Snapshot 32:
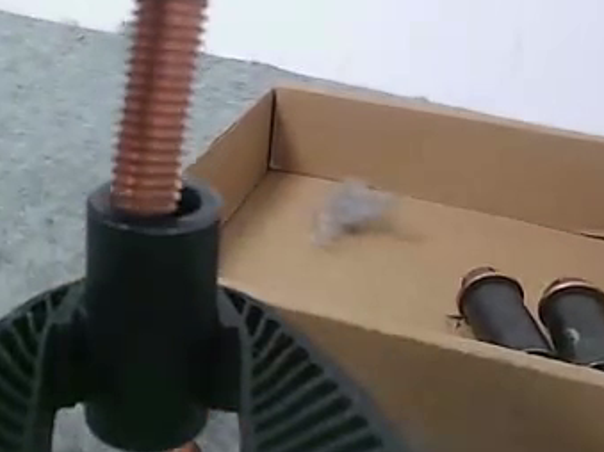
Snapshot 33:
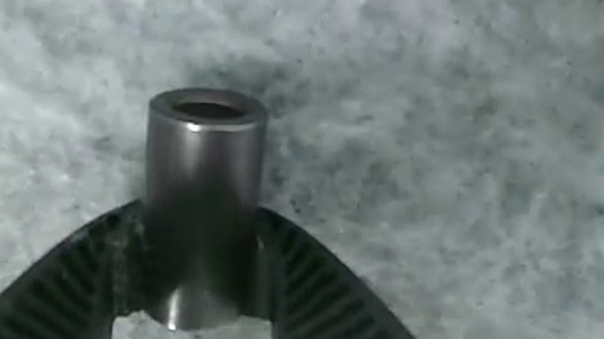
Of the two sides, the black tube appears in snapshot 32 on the left.
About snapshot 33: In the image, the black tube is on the left.
